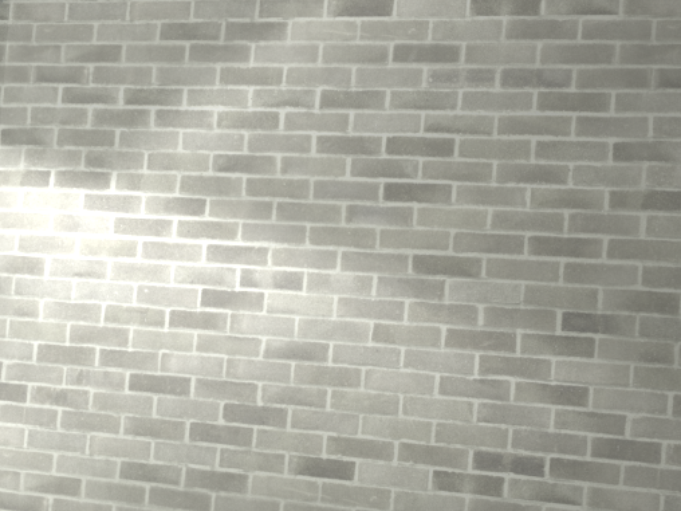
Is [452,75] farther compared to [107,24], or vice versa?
[107,24]

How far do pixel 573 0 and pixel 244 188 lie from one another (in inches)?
54.5

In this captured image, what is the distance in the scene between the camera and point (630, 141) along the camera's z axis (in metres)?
4.33

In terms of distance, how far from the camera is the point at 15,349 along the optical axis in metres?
4.74

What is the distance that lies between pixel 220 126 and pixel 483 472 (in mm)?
1663

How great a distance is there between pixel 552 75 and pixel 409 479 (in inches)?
61.1

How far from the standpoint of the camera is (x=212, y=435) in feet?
14.8

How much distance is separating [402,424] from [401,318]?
1.28 ft

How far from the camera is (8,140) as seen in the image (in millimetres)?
4866

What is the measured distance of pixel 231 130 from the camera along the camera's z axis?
15.3 feet

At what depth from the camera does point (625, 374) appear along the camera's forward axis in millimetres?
4228

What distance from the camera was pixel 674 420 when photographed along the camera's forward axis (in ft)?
13.7

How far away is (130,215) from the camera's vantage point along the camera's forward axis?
15.4 ft

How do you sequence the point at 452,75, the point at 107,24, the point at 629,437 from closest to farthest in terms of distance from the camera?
1. the point at 629,437
2. the point at 452,75
3. the point at 107,24

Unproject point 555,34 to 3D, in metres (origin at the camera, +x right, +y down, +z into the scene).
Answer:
(0.77, -0.80, 4.44)

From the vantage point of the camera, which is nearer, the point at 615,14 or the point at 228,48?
the point at 615,14

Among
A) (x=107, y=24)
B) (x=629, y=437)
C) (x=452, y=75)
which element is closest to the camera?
(x=629, y=437)

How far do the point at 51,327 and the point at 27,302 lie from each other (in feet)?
0.50

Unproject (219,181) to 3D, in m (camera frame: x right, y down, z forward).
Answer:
(-0.48, -0.29, 4.65)

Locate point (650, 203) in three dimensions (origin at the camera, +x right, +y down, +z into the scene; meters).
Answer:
(1.08, -0.18, 4.29)

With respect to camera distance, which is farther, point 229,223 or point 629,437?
point 229,223

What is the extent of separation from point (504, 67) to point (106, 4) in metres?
1.63

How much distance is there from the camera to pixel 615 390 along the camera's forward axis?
166 inches
